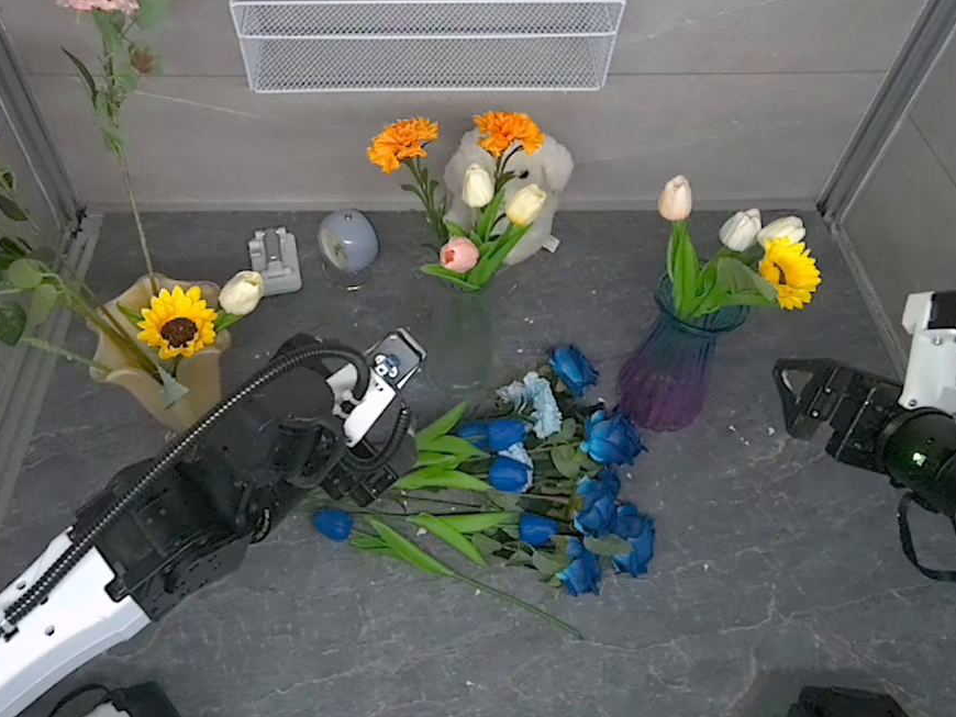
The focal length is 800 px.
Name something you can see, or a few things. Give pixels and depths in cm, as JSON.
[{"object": "small yellow sunflower", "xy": [178, 324], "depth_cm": 77.8}]
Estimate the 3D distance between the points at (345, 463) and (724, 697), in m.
0.491
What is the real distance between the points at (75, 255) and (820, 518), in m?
1.071
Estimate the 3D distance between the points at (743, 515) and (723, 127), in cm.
56.2
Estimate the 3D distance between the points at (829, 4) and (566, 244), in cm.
45.6
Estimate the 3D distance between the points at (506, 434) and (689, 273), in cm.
26.5
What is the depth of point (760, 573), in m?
0.878
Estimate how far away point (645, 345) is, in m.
0.926
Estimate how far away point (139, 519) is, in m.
0.482
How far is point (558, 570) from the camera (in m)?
0.835
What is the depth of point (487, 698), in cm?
80.3
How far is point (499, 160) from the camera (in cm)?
86.3
